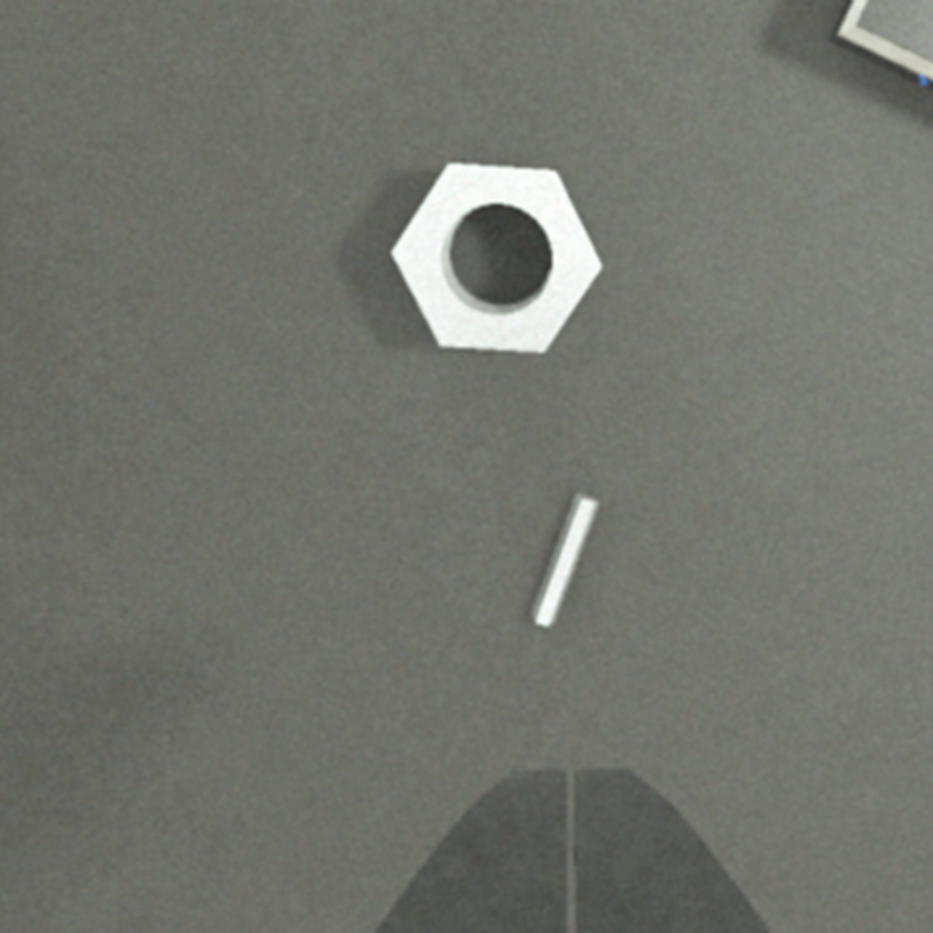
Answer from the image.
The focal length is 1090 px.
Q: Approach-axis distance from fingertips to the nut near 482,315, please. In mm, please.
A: 81
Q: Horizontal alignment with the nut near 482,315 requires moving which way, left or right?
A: left
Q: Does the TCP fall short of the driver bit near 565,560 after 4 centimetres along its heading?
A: yes
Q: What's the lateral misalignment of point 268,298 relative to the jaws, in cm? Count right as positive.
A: -7.0
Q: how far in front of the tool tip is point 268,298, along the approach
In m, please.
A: 0.100
